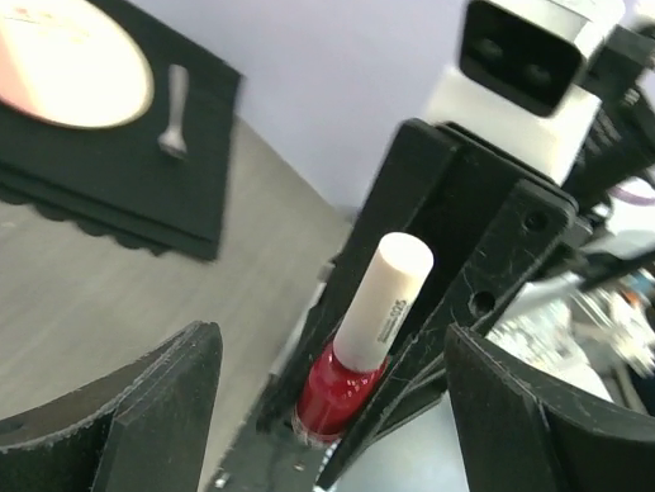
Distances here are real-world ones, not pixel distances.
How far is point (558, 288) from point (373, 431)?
411 millimetres

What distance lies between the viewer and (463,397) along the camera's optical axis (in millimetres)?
122

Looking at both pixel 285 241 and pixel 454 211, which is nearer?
pixel 454 211

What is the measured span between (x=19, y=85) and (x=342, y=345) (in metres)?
0.530

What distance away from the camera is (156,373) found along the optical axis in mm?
98

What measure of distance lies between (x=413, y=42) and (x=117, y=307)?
0.491 m

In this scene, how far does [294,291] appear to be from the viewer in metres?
0.643

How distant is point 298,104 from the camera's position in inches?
30.40

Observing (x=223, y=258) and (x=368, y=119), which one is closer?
(x=223, y=258)

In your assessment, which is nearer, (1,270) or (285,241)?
(1,270)

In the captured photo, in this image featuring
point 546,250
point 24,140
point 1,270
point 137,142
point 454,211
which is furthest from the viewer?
point 137,142

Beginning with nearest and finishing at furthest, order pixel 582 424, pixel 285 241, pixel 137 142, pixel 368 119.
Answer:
1. pixel 582 424
2. pixel 137 142
3. pixel 285 241
4. pixel 368 119

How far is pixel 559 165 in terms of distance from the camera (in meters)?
0.183

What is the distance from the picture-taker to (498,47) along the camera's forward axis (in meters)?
0.164

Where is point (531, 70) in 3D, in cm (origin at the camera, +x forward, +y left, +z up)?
(16.3, -6.7, 5.7)

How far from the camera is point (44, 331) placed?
43.0 centimetres

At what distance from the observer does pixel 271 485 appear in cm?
49.0

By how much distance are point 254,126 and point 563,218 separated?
651 millimetres

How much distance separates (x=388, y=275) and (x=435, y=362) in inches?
2.33

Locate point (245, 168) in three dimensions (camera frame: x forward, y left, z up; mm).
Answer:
(700, 114, 108)

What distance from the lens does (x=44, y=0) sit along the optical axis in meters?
0.598

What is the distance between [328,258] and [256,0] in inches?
14.60

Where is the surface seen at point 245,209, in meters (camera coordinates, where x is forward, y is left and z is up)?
(0.661, 0.108, 0.047)
